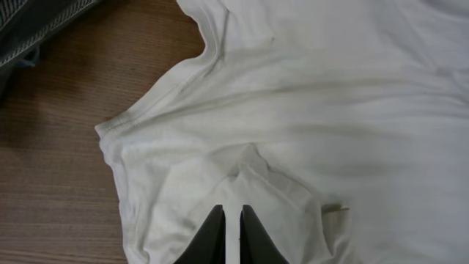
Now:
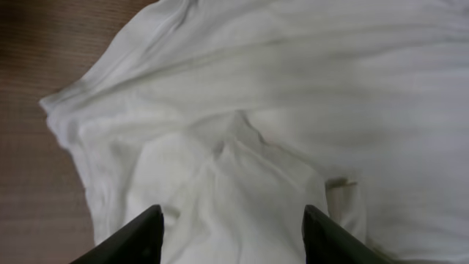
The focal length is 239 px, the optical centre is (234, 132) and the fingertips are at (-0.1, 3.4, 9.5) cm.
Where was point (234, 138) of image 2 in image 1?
[247, 165]
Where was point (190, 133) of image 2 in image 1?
[210, 159]
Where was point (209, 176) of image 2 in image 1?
[223, 195]
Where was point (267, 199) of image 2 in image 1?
[271, 219]
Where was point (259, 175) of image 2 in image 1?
[265, 197]
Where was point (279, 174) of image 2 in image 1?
[282, 197]
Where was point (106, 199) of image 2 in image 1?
[137, 210]
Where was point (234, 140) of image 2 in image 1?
[247, 166]
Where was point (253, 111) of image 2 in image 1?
[264, 144]
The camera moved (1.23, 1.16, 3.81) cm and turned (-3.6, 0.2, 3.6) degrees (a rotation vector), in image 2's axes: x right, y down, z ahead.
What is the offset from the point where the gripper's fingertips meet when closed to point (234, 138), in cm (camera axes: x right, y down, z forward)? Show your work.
Same point in image 1: (247, 165)
Lens distortion: small, but there's too little parallax to triangulate reliably
Depth: about 18.8 cm
Right of the camera = (x - centre x) * depth / focal length = (234 - 234) * 18.8 / 239 = 0.0 cm
Down from the camera = (y - centre y) * depth / focal length = (138 - 132) * 18.8 / 239 = 0.5 cm
From the fingertips = (right, down, depth) - fingertips = (0.0, 0.5, 18.8) - (-0.1, 3.4, 9.5) = (0.1, -2.9, 9.3) cm
Is that point where the fingertips would close? no
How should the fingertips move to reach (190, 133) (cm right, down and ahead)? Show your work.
Same point in image 1: (210, 159)
Lens distortion: small
With the camera's turn undone = (210, 159) rotated by (3.6, -0.2, -3.6) degrees = (211, 145)
Parallax in x = 211 - 190 = 21 px
Pixels from centre = 211 - 234 = -23 px
Depth = (focal length * move right - pixels from centre * move ahead) / parallax = (239 * 1.23 - (-23) * 3.81) / 21 = (293.97 - (-87.63)) / 21 = 381.6 / 21 = 18.2 cm
Right of the camera = (x - centre x) * depth / focal length = (190 - 234) * 18.2 / 239 = -3.4 cm
Down from the camera = (y - centre y) * depth / focal length = (133 - 132) * 18.2 / 239 = 0.1 cm
From the fingertips = (right, down, depth) - fingertips = (-3.4, 0.1, 18.2) - (-0.1, 3.4, 9.5) = (-3.3, -3.3, 8.7) cm
Is that point where the fingertips would close? no
